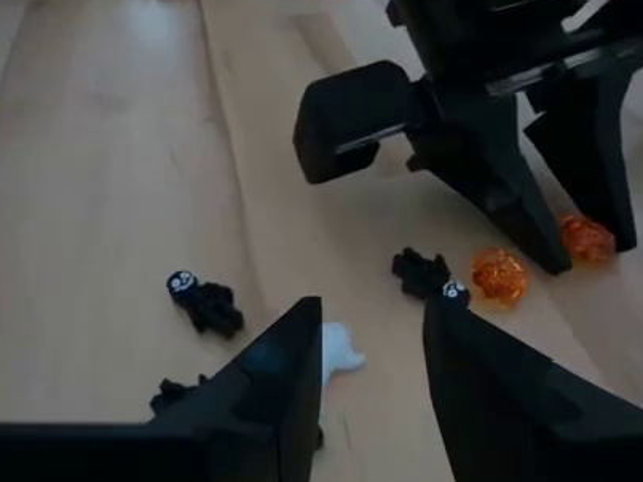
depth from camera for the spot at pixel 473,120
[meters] The camera is 0.206 meters from the spot at pixel 473,120.
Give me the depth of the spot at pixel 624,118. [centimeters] 29.3 centimeters.
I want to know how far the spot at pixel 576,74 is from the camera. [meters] 0.209 meters.
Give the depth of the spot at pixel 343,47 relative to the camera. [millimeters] I'd say 355 millimeters.
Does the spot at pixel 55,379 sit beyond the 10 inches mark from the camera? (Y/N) N
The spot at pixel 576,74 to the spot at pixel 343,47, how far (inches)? It comes to 7.2 inches.
